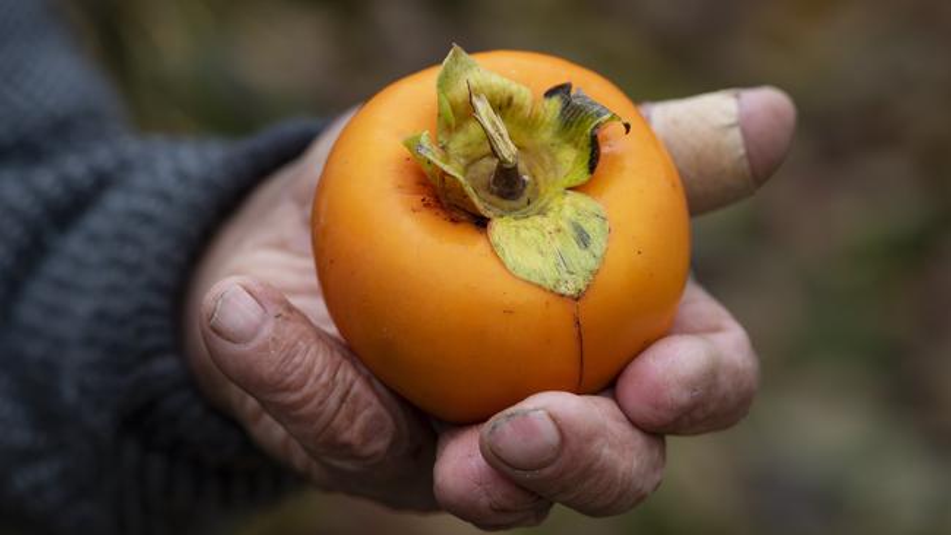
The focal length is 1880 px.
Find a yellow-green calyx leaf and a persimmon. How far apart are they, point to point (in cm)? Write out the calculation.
Yellow-green calyx leaf: pixel (518, 171), depth ≈ 38.8 cm
Persimmon: pixel (499, 234), depth ≈ 37.8 cm
Difference in the image plane ≈ 1.4 cm
Depth difference = 38.8 − 37.8 = 1.0 cm
Straight-line distance = √(difference in the image plane² + depth difference²) = √(1.4² + 1.0²) = 1.7 cm
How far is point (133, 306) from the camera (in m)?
0.492
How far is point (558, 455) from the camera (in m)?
0.386
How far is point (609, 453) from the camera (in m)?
0.398
